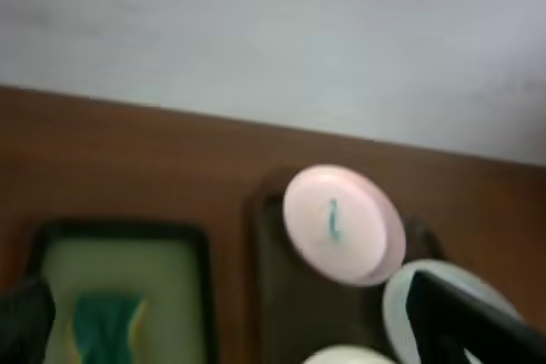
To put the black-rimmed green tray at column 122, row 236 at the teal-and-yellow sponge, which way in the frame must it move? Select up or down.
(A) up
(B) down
B
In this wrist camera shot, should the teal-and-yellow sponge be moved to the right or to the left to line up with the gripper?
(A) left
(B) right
B
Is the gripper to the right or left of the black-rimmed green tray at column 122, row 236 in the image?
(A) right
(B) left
A
